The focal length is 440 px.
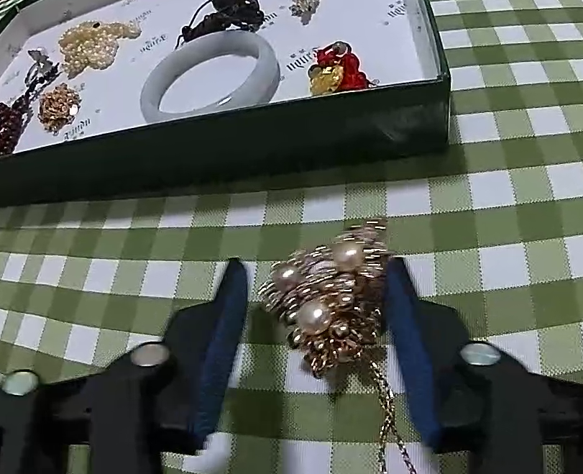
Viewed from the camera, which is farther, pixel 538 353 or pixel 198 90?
pixel 198 90

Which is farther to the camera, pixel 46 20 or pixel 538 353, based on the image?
pixel 46 20

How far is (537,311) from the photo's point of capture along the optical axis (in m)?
0.114

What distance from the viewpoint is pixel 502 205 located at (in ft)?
0.440

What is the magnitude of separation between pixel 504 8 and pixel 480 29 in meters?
0.025

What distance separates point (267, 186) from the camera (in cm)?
16.4

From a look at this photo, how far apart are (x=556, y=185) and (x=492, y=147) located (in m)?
0.028

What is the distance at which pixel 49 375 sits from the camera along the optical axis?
0.476 feet

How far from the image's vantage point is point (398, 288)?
0.102m

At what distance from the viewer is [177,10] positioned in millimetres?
260

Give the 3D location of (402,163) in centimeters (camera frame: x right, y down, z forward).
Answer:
(4.0, -2.6, 15.3)

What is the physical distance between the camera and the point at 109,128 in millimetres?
210

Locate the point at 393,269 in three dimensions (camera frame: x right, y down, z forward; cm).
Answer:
(2.6, 0.9, 11.2)

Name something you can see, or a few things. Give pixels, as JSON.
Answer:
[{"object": "pearl necklace", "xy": [332, 298]}]

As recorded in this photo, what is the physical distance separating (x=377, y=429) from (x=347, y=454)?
0.010m

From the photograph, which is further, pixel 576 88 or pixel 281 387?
pixel 576 88

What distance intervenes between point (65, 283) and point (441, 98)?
0.519 ft

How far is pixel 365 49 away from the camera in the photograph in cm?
18.8
